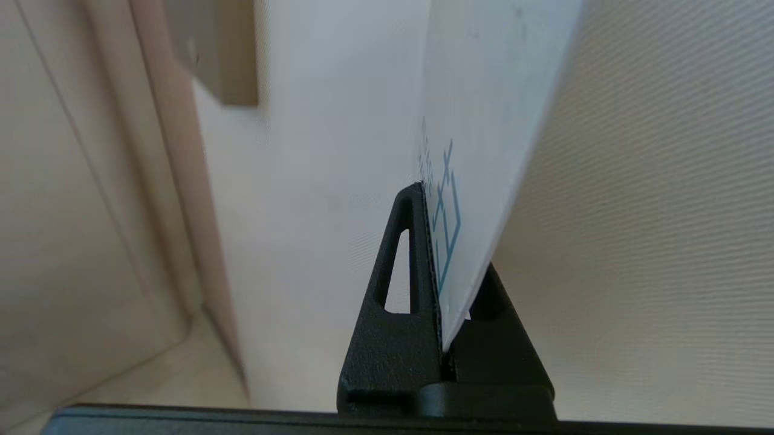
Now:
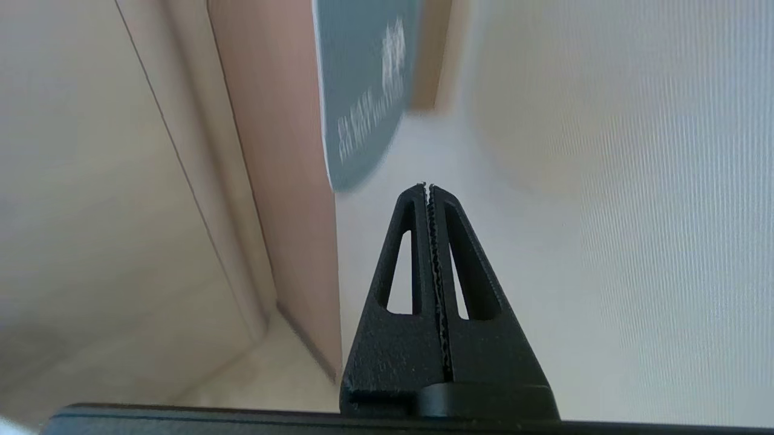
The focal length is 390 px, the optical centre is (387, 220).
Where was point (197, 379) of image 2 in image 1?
[102, 375]
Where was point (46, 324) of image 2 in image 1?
out of view
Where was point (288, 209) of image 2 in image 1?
[200, 205]
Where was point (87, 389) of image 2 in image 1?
out of view
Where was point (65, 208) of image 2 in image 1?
out of view
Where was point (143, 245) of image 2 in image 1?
[35, 227]
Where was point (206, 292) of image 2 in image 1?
[114, 283]
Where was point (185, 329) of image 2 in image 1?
[88, 321]
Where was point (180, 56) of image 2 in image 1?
[87, 32]
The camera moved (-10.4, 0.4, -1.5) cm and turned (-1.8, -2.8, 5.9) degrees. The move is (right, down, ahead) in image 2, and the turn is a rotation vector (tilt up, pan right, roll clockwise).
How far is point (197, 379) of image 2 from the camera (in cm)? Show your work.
In image 1: (102, 375)
Lens distortion: small
Corrected for the turn = (102, 375) rotated by (1.8, 2.8, -5.9) degrees = (149, 382)
Shift in x = 149 − 197 = -48 px
Pixels from centre = 149 − 387 = -238 px
Depth = (focal length × move right − pixels from centre × move ahead) ÷ shift = (390 × (-10.4) − (-238) × (-1.5)) ÷ (-48) = (-4056 − 357) ÷ (-48) = -4413 ÷ (-48) = 91.9 cm
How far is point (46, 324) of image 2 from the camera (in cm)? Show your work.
In image 1: out of view, so can't triangulate
Estimated depth ≈ 57.2 cm
